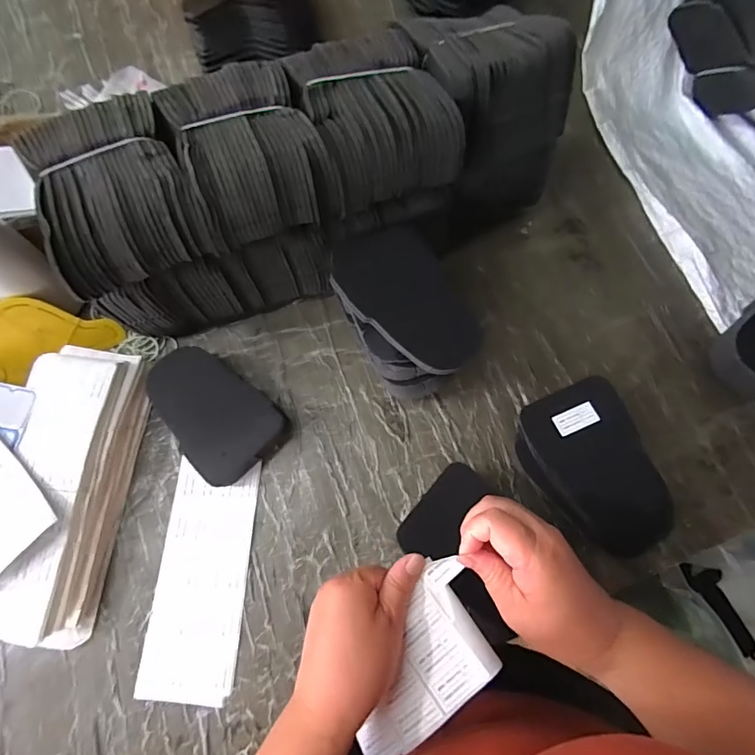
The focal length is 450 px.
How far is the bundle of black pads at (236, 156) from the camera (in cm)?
40.3
